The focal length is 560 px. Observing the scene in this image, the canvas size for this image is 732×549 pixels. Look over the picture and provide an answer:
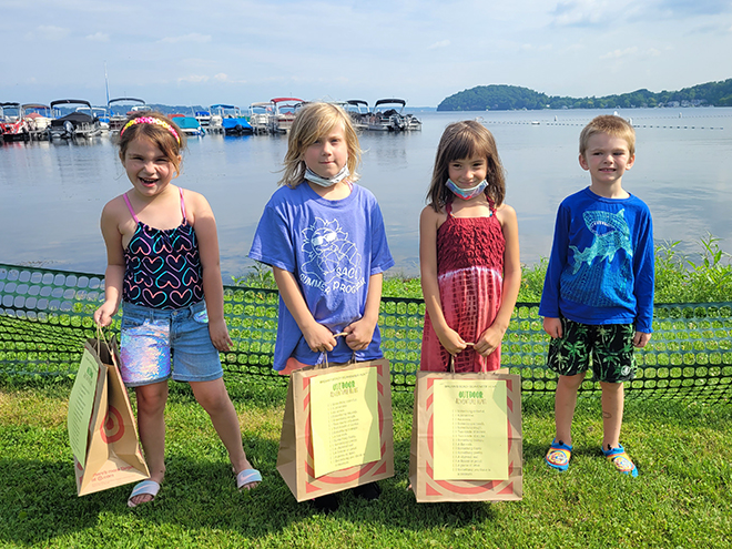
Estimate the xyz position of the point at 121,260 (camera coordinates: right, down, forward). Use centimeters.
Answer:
(-119, -7, 274)

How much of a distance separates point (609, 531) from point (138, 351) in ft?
7.77

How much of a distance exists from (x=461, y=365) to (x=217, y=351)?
1240 mm

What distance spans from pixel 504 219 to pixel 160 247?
5.48ft

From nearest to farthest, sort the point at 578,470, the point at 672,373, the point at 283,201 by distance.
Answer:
the point at 283,201 < the point at 578,470 < the point at 672,373

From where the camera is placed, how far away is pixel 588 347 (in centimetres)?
301

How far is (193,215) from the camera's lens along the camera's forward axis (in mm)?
2772

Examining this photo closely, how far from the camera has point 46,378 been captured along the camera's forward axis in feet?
13.8

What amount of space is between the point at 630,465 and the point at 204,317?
240cm

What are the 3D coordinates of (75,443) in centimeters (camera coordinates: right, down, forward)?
(-135, 78, 262)

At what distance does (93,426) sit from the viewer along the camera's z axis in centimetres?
249

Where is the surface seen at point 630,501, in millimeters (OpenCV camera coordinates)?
(1311, 1127, 2809)

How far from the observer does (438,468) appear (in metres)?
2.63

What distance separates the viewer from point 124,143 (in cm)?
268

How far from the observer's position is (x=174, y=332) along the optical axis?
2.79 metres

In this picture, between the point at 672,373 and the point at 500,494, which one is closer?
the point at 500,494

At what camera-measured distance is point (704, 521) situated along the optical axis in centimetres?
265

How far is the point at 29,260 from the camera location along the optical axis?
9934mm

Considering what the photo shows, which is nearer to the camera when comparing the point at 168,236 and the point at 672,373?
the point at 168,236

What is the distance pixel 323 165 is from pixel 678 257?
8.32 meters

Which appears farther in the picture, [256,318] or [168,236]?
[256,318]

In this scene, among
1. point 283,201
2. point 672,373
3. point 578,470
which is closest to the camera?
point 283,201
